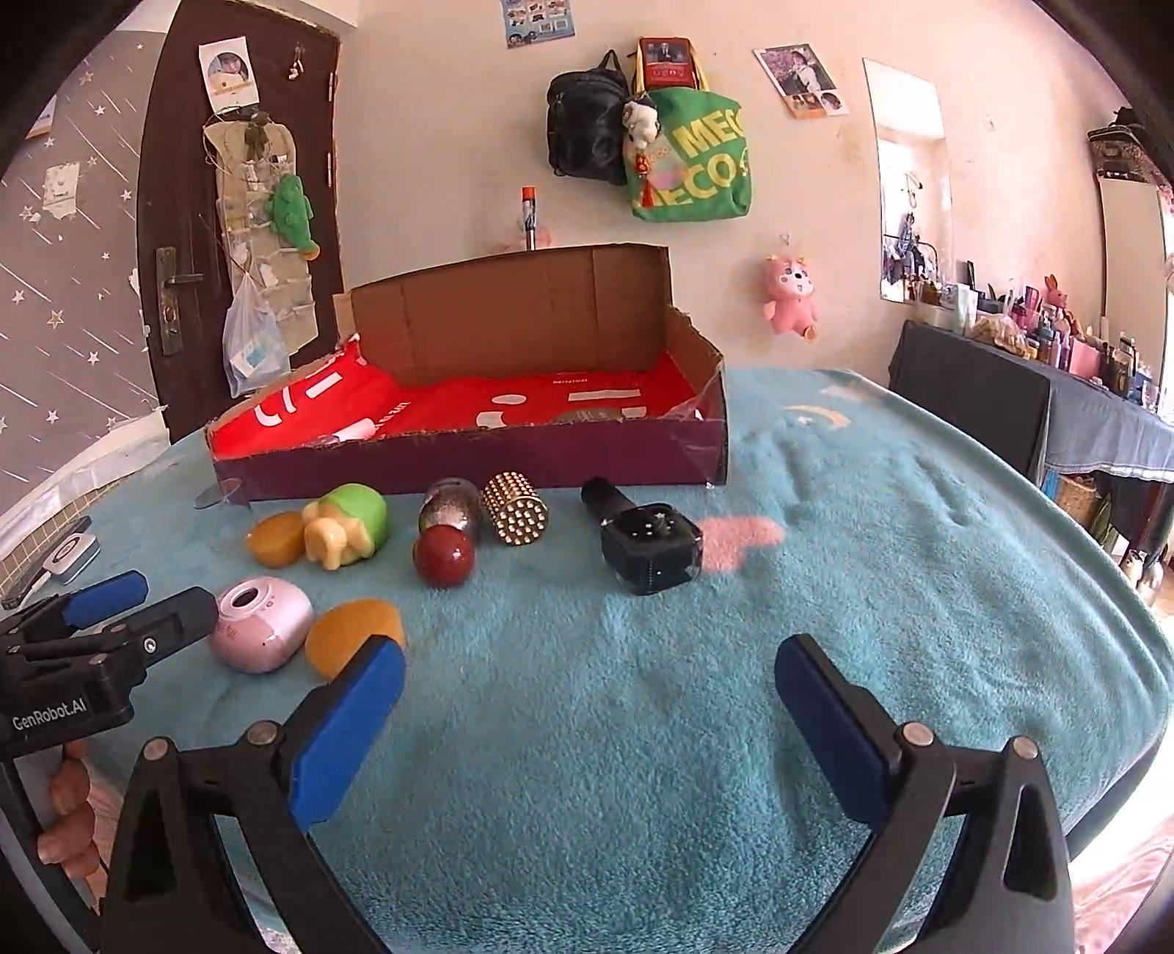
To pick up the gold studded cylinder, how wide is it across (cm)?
Around 2.3 cm across.

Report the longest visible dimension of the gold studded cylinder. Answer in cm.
Somewhere around 3.7 cm.

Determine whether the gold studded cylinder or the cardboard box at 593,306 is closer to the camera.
The gold studded cylinder, it seems.

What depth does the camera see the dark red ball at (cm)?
Close to 17.5 cm.

